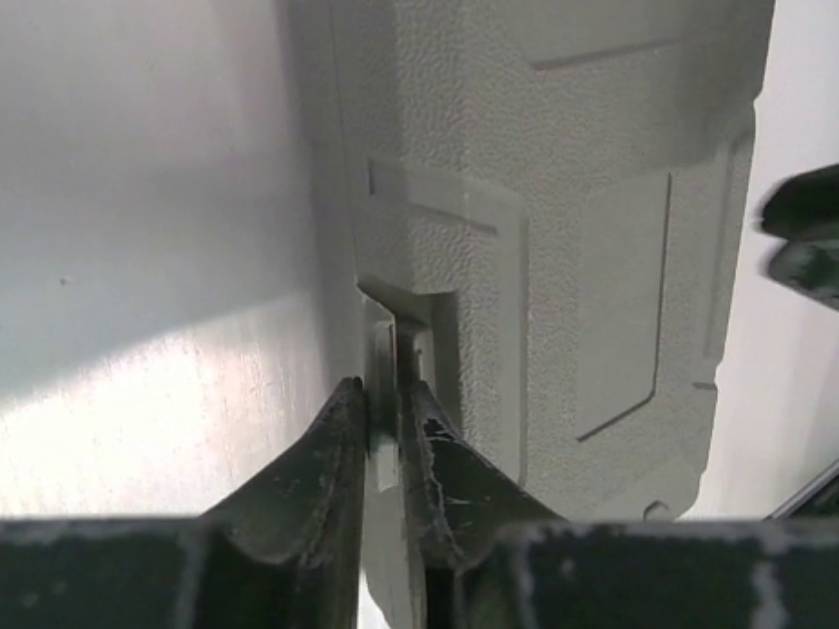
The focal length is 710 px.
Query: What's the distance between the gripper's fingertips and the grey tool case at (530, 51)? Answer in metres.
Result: The fingertips are 0.074 m from the grey tool case.
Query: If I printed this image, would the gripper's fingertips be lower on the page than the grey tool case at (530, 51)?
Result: Yes.
